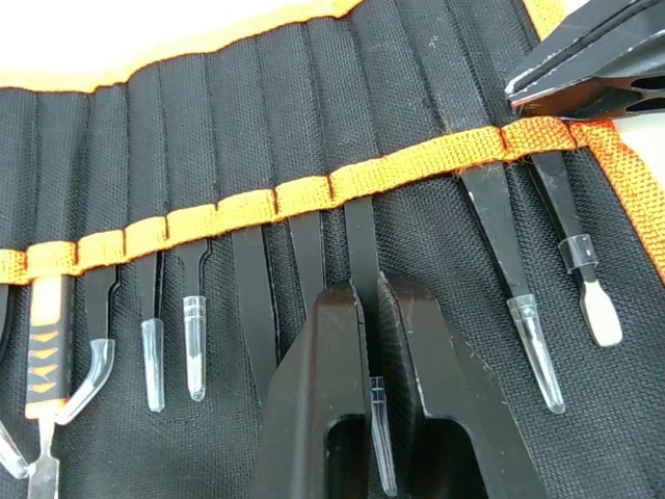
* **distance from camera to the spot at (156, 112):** 12.8 centimeters
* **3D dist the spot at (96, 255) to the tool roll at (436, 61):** 10.8 centimeters
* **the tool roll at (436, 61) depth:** 11.1 centimeters
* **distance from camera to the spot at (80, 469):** 10.1 centimeters
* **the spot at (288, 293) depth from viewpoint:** 10.1 centimeters
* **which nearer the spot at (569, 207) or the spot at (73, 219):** The spot at (569, 207)
